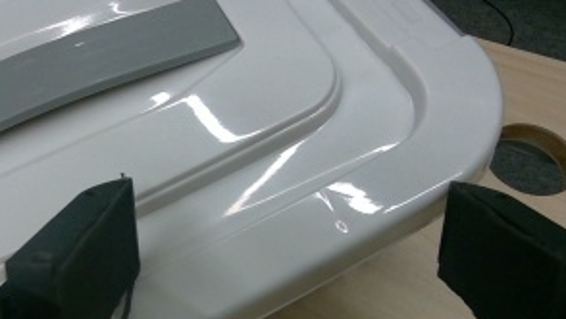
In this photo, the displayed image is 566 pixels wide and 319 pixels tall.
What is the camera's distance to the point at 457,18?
121.2 cm

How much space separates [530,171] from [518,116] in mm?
36

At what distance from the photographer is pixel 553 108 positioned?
0.894ft

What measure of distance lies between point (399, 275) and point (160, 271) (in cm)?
16.2

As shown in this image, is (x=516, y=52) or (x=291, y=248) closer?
(x=291, y=248)

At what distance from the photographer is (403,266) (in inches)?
8.82

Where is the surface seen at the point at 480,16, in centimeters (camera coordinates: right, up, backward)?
(54.3, 39.6, -121.1)

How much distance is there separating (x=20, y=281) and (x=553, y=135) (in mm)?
289

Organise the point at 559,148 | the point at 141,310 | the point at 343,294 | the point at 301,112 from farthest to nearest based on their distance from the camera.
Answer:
the point at 559,148 → the point at 343,294 → the point at 301,112 → the point at 141,310

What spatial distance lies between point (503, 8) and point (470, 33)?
136mm

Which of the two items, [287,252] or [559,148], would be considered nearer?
[287,252]

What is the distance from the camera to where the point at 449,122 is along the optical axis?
108 millimetres

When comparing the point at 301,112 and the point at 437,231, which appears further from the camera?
the point at 437,231

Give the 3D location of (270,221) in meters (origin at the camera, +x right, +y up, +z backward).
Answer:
(-0.003, -0.014, -0.095)

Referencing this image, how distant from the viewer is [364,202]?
9.7 centimetres

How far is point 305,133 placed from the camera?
119 millimetres

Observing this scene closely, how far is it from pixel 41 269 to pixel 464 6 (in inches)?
53.97

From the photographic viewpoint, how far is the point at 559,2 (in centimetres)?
121.8

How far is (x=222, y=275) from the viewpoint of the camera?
3.52 inches

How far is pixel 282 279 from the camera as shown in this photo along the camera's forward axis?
8.9 centimetres

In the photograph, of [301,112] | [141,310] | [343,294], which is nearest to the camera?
[141,310]

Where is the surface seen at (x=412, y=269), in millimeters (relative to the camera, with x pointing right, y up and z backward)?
(68, -58, -223)

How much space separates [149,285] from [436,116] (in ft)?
0.266
